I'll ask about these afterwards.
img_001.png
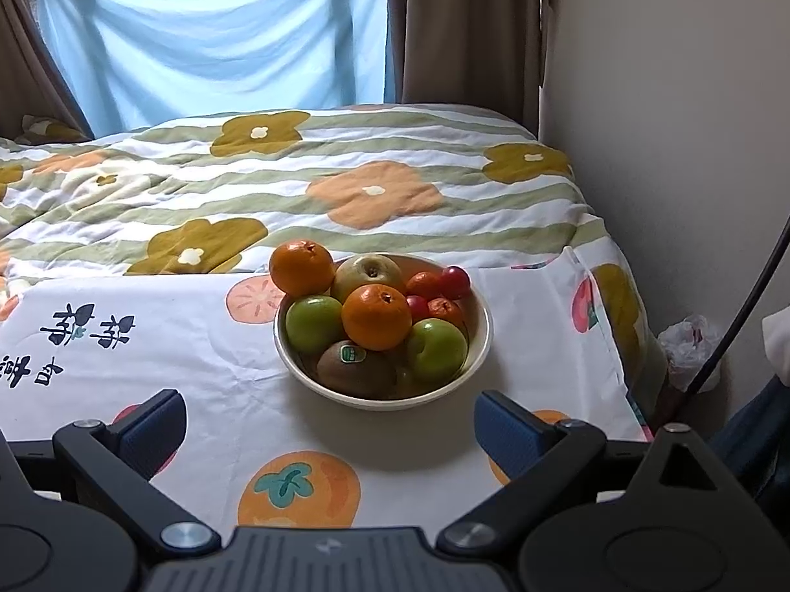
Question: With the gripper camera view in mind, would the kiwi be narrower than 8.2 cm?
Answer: Yes

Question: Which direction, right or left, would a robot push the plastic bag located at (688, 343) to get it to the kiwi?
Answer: Left

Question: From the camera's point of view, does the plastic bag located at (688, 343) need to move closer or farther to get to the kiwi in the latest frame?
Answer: Closer

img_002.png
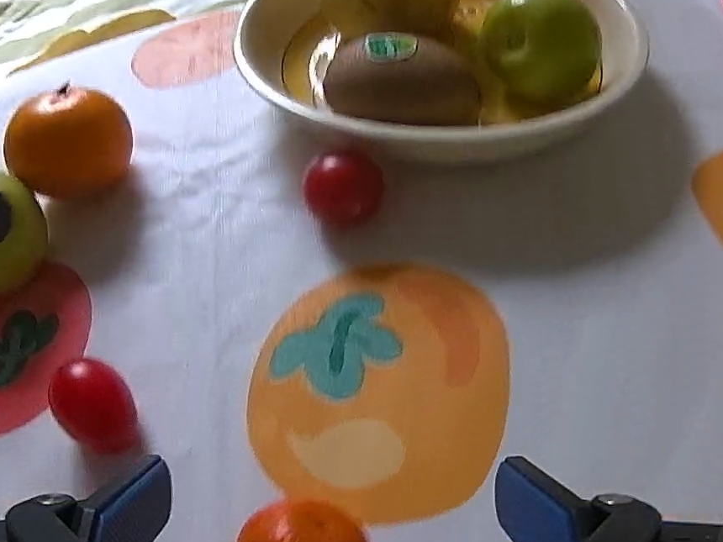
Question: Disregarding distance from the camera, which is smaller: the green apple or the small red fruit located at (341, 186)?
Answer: The small red fruit

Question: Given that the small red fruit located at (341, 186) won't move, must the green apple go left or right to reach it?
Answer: Left

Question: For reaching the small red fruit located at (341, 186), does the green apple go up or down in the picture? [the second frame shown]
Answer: Down

